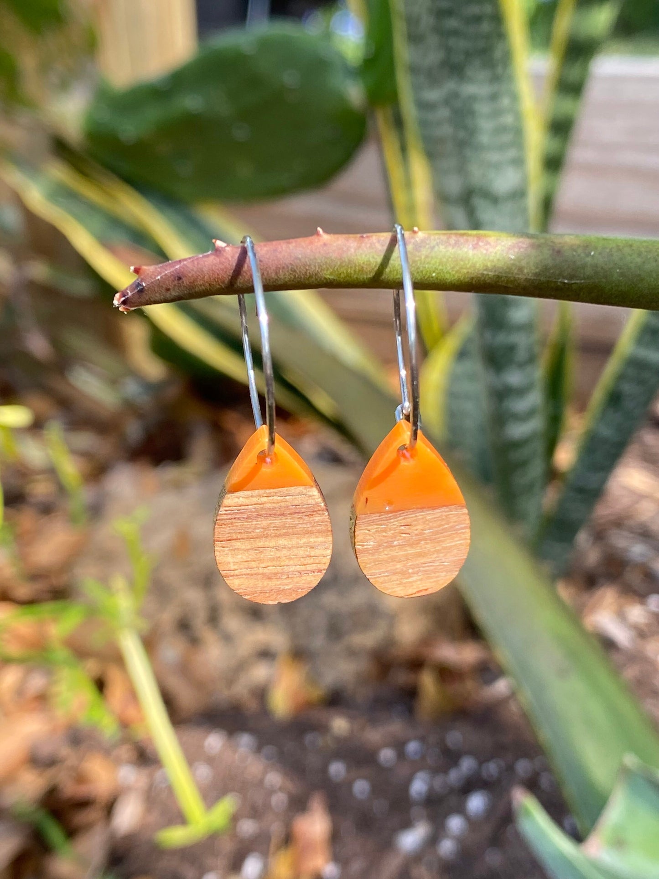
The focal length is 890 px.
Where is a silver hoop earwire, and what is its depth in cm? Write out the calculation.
Position in the image: (411, 325)
Edges: (399, 223), (411, 448)
Span in the image = sqrt((411 - 399)^2 + (448 - 223)^2) = 225 px
Real span ≈ 2.6 cm
Distance from the camera = focal length * real span / span in the image = 890 * 2.6 / 225 = 10.3 cm
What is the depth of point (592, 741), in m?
0.142
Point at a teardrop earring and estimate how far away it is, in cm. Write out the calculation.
Position in the image: (408, 488)
Edges: (401, 227), (411, 596)
Span in the image = sqrt((411 - 401)^2 + (596 - 227)^2) = 369 px
Real span ≈ 4.5 cm
Distance from the camera = focal length * real span / span in the image = 890 * 4.5 / 369 = 10.9 cm
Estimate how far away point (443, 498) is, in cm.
10.7
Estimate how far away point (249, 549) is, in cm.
10.8
